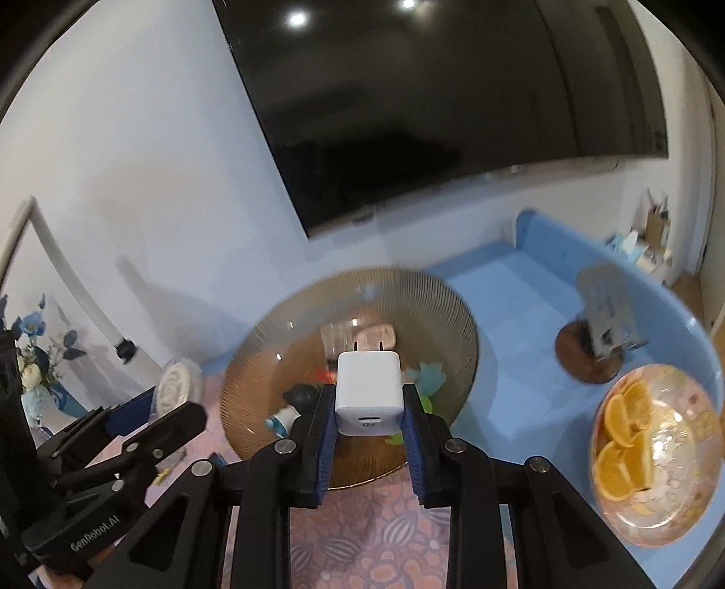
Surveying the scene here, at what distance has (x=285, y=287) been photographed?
0.423m

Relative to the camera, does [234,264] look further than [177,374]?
Yes

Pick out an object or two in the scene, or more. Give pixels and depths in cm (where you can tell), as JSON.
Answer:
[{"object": "pink-and-lilac patterned cloth", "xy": [363, 535], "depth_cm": 18.6}, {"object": "ribbed amber glass bowl", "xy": [458, 317]}, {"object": "blue counter", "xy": [512, 317], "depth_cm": 32.9}]

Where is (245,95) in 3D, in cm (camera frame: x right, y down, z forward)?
(-15.2, -28.3, 24.1)

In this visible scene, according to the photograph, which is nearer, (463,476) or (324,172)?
(463,476)

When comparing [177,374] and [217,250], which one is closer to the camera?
[177,374]

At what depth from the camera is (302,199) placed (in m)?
0.256

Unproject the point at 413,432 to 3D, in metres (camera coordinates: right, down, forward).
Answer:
(0.016, 0.038, 0.088)

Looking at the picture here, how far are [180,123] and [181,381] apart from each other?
13.28 inches

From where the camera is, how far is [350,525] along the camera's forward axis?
196 millimetres

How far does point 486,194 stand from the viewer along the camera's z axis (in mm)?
409

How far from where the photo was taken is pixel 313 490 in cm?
6.4

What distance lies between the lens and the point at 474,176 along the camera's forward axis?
278 mm

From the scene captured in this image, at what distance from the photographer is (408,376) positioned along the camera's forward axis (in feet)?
0.889

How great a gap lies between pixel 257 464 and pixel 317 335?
0.289 metres

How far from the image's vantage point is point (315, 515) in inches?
8.26

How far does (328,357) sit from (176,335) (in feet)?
0.978

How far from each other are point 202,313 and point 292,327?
0.187 m
